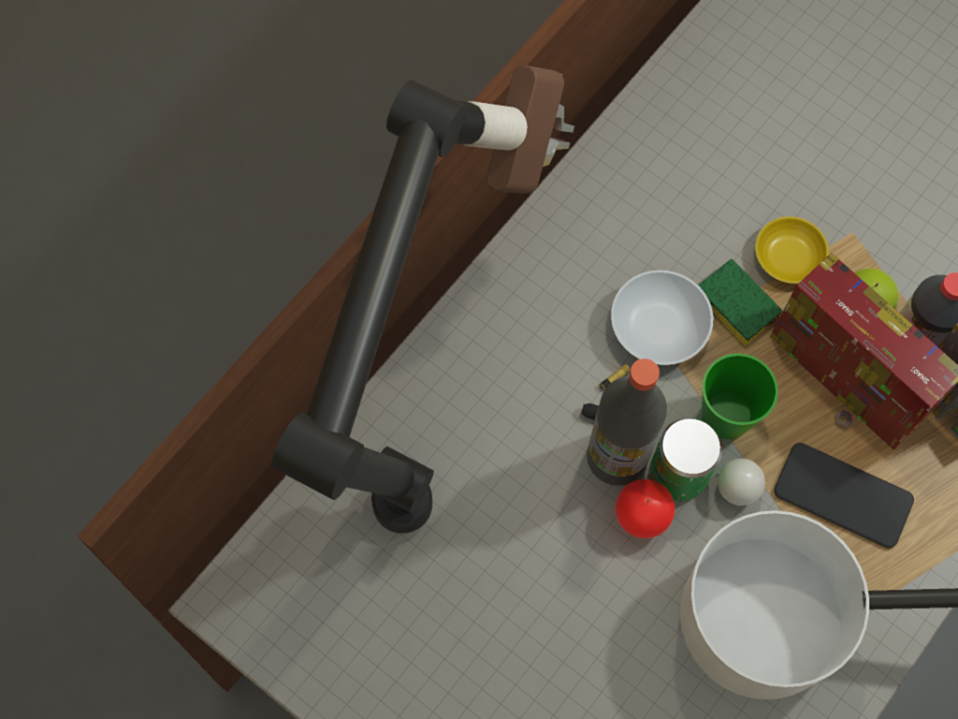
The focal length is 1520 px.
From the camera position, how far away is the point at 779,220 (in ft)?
6.486

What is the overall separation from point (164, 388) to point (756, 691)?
1390 millimetres

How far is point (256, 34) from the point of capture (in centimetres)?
301.6

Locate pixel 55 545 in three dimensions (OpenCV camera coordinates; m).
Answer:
(-0.737, 0.323, 2.645)

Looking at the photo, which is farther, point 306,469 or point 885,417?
point 885,417

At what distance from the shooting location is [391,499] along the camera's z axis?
1739mm

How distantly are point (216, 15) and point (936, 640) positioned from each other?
1805 millimetres

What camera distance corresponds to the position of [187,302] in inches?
110.62

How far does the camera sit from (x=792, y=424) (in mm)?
1901

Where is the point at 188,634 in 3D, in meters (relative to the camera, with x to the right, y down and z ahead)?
(-0.408, 0.386, 2.133)

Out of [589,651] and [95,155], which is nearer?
[589,651]

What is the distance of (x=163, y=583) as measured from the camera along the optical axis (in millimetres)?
1893

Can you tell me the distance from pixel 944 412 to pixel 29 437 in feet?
5.288

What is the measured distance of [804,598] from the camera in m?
1.819

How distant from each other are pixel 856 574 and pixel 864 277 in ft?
1.284

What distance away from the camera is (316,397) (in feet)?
4.385

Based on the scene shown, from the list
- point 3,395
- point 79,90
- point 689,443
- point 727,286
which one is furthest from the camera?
point 79,90
